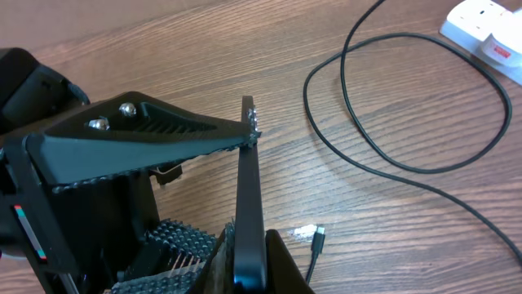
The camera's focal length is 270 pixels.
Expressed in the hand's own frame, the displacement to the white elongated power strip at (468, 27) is 26 cm right, 7 cm up and 29 cm forward.
